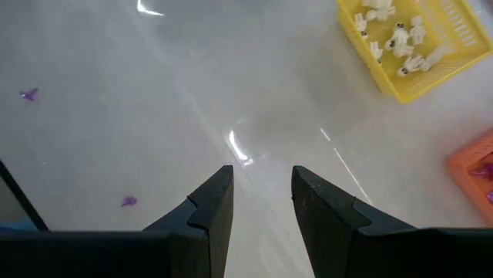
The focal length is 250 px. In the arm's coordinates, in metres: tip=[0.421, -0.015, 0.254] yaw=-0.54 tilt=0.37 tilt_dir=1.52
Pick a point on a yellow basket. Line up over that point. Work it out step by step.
Yellow basket: pixel (456, 31)
Spot straight below the gripper: (285, 145)
Gap right in the picture: about 0.200 m
Gap up in the picture: about 0.140 m
Picture right, in the arm's axes = (cos(yaw), sin(yaw)) = (cos(-0.54), sin(-0.54)) = (0.858, -0.514)
Picture up, in the arm's axes = (-sin(yaw), cos(yaw)) = (0.514, 0.858)
Move = gap right * picture right + gap up * picture up = 0.200 * (0.858, -0.514) + 0.140 * (0.514, 0.858) = (0.244, 0.017) m
New position = tip + move = (0.421, -0.015) + (0.244, 0.017) = (0.665, 0.002) m
Length of the move = sqrt(0.244^2 + 0.017^2) = 0.245 m
Lined up before moving (within 0.02 m)? 0.245 >= 0.02, so no
